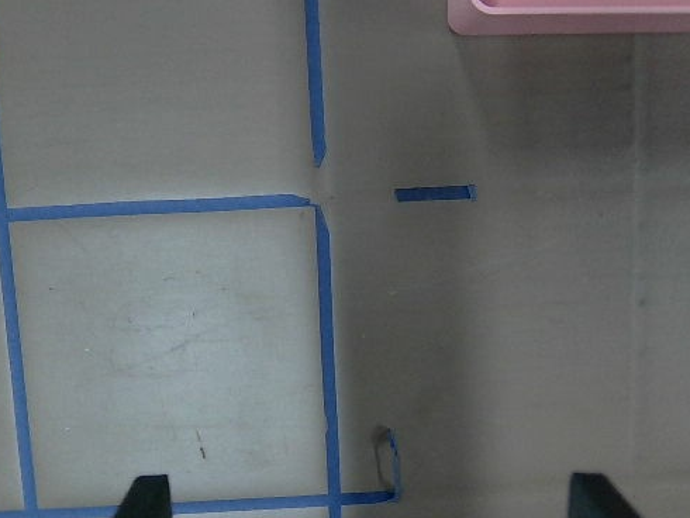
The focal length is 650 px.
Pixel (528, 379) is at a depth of 52cm.
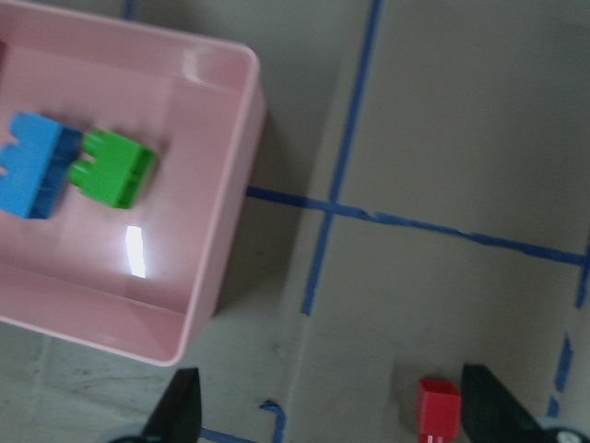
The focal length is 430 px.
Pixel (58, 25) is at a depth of 35cm.
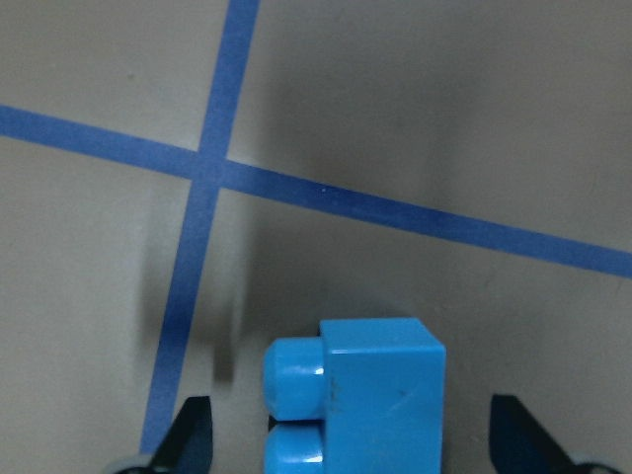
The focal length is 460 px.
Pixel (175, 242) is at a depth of 16cm.
